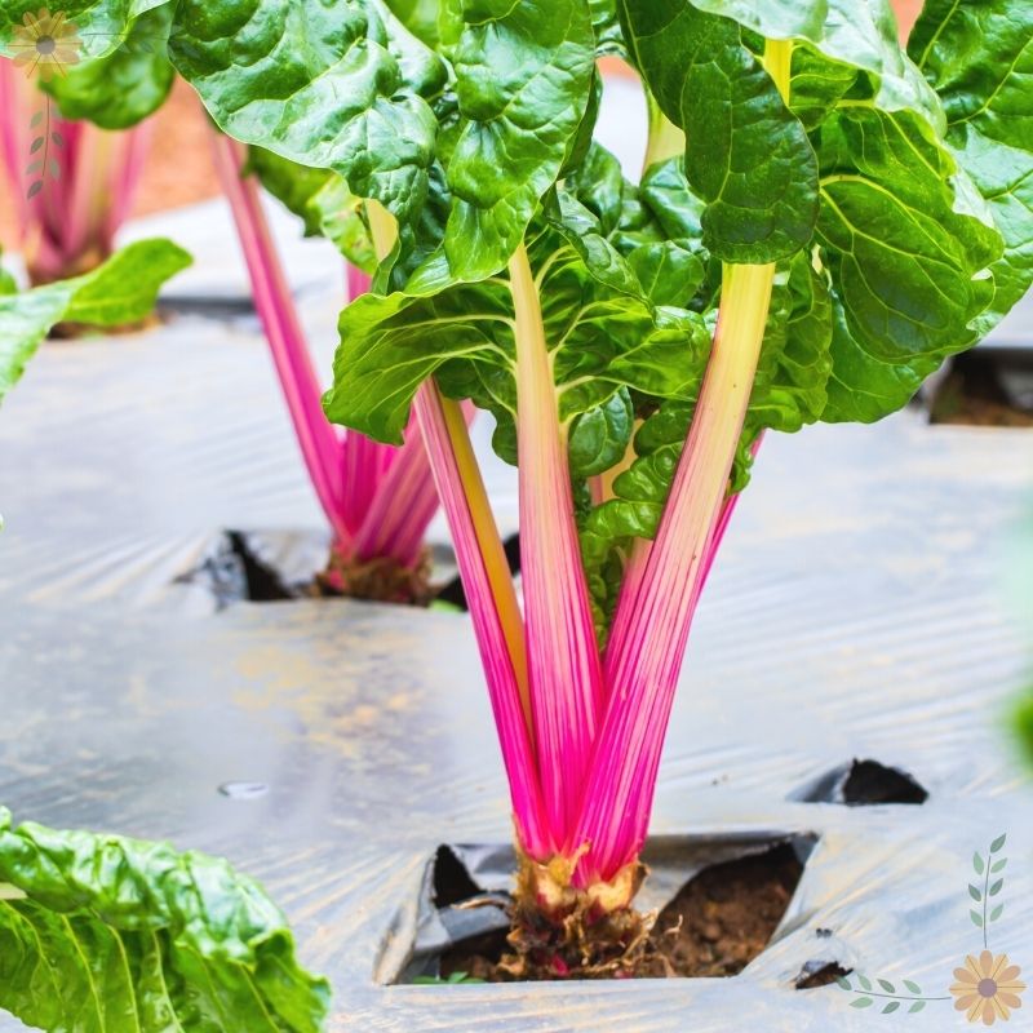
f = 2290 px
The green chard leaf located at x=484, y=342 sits 0.698 m from the camera.
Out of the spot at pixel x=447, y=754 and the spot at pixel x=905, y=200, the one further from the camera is the spot at pixel x=447, y=754.
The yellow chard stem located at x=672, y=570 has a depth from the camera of 0.695 m.
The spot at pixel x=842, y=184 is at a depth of 0.666 m.
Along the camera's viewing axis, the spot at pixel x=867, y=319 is 0.688 m out.
